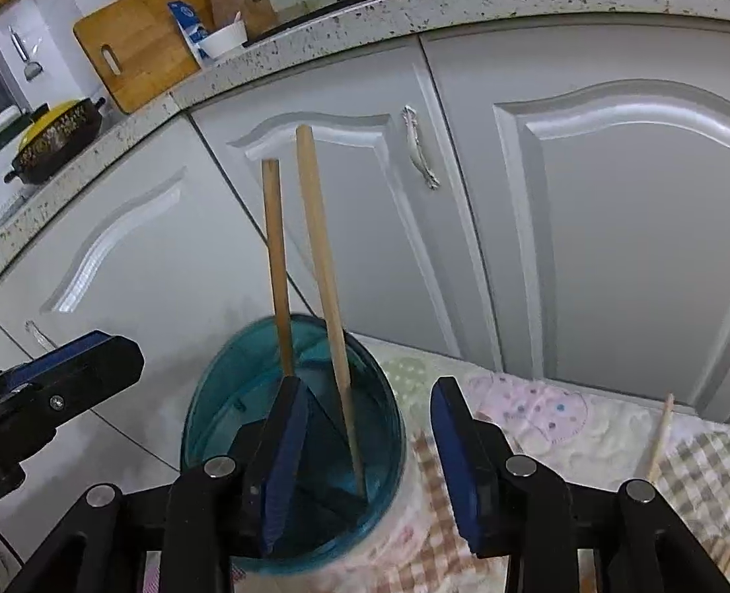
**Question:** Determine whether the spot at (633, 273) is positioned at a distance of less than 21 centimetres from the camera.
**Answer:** No.

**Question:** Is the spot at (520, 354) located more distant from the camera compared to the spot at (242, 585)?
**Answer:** Yes.

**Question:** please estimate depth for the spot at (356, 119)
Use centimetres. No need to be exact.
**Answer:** 45

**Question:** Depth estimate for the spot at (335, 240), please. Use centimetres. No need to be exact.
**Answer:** 67

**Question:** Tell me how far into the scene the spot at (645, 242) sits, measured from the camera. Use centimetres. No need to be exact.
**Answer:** 36

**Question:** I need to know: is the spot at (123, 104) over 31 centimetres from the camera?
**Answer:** Yes.

